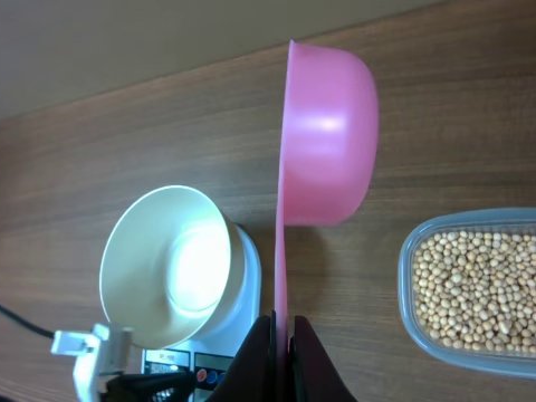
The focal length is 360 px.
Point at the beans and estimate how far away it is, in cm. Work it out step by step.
Pixel: (510, 292)
Edge pixels: (507, 349), (513, 234)
Size in the image = √((513 - 507)² + (349 - 234)²) = 115 px
True size ≈ 9.2 cm
Depth = focal length × true size / size in the image = 360 × 9.2 / 115 = 28.8 cm
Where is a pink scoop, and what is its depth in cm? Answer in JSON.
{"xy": [326, 123], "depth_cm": 10.4}
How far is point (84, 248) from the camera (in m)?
0.57
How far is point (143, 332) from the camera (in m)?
0.39
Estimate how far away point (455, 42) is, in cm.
42.1
